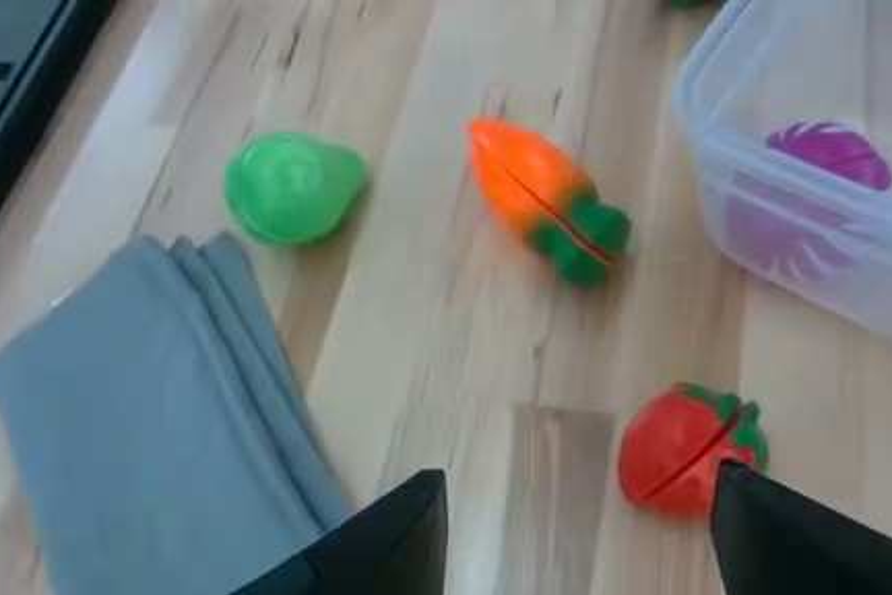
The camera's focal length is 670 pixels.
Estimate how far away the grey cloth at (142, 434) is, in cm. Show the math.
Actual size ≈ 12.2 cm
Endpoints: (24, 483), (290, 375)
Size in pixels = √((290 - 24)² + (483 - 375)²) = 287 px
Distance = focal length × actual size / size in pixels = 670 × 12.2 / 287 = 28.5 cm
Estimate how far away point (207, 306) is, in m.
0.305
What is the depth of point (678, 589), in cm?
22.7
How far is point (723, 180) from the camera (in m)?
0.212
